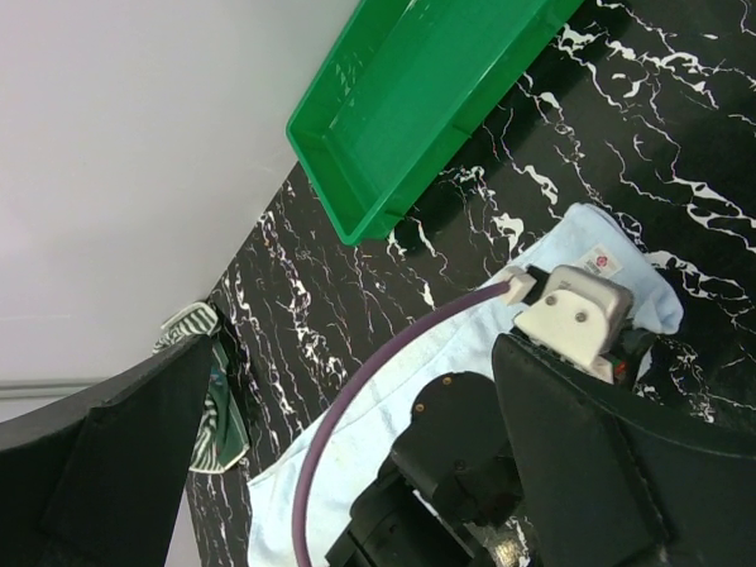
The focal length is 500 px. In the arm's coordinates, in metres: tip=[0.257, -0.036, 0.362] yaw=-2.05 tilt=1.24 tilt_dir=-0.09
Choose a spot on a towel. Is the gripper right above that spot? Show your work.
Towel: pixel (588, 241)
Going straight down, the gripper lands at: (607, 355)
Gap right in the picture: about -0.063 m
Gap up in the picture: about 0.107 m
Picture right, in the arm's axes = (cos(yaw), sin(yaw)) = (cos(-2.05), sin(-2.05)) = (-0.461, -0.887)
Picture up, in the arm's axes = (-sin(yaw), cos(yaw)) = (0.887, -0.461)
Move = gap right * picture right + gap up * picture up = -0.063 * (-0.461, -0.887) + 0.107 * (0.887, -0.461) = (0.124, 0.007) m
Target = tip + move = (0.257, -0.036) + (0.124, 0.007) = (0.381, -0.029) m
Distance to move = sqrt(0.124^2 + 0.007^2) = 0.124 m
Lined up (within 0.02 m)? 0.124 >= 0.02, so no
